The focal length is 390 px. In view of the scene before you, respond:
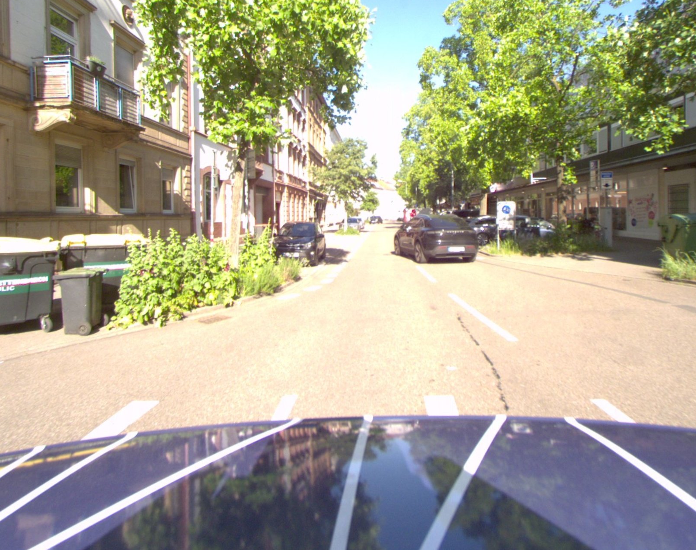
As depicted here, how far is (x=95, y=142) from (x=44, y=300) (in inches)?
265

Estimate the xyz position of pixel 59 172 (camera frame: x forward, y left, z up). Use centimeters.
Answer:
(1093, 786, 284)

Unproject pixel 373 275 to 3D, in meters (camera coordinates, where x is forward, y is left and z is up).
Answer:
(11.74, -0.79, 0.02)

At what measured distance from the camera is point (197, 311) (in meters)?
7.24

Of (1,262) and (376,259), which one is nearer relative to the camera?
(1,262)

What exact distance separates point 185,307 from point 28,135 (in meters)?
5.87

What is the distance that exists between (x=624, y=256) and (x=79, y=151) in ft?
58.8

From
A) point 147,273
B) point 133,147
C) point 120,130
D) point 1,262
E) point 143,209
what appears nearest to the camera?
point 1,262

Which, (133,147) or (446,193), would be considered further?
(446,193)

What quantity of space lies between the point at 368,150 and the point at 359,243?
1112 centimetres

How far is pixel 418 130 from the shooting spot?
5670cm

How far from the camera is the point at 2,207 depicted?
8.39 meters

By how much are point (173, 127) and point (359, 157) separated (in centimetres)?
1807

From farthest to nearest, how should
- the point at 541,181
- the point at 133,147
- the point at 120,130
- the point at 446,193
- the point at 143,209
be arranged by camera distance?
the point at 446,193 > the point at 541,181 > the point at 143,209 > the point at 133,147 > the point at 120,130

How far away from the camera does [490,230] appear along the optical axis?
65.2ft

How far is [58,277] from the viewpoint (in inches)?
258

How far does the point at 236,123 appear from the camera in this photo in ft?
26.1

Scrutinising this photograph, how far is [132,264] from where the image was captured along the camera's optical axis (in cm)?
633

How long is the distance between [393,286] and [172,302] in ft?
16.4

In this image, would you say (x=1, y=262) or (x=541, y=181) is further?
(x=541, y=181)

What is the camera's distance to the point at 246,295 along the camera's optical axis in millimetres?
8025

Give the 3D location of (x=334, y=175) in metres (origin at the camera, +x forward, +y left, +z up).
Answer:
(30.76, 1.02, 7.96)

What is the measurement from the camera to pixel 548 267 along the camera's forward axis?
12494mm
